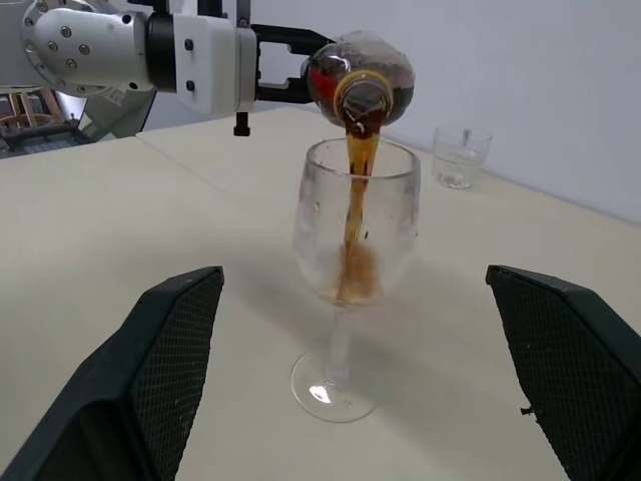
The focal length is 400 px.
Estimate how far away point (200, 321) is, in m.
0.086
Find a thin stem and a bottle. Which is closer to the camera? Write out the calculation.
Thin stem: pixel (337, 366), depth: about 28.9 cm
Bottle: pixel (359, 77), depth: about 20.1 cm
Comparison: 20.1 < 28.9
Closer to the camera: bottle
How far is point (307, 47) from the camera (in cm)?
25.4
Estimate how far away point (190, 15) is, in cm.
19.6
